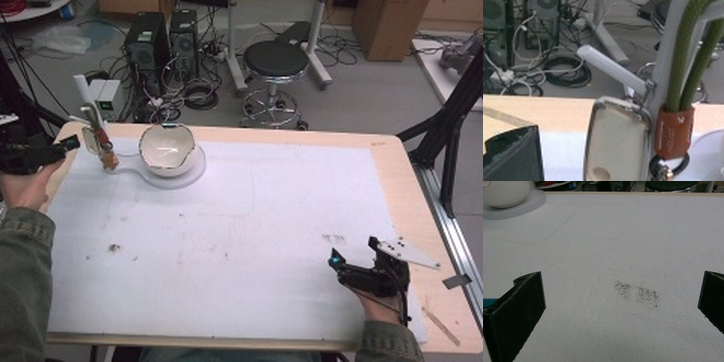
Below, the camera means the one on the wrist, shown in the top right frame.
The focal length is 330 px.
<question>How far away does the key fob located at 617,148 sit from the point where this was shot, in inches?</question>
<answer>Around 7.8 in.</answer>
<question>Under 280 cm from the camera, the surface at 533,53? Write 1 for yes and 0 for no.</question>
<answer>1</answer>
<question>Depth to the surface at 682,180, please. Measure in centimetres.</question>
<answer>The camera is 29.7 cm from the surface at 682,180.</answer>
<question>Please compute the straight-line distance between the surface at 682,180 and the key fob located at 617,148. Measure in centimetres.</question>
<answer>Estimated: 12.8 cm.</answer>
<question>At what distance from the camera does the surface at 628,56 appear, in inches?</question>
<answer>It's about 71.4 in away.</answer>
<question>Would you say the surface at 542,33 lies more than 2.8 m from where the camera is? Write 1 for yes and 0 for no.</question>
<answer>0</answer>
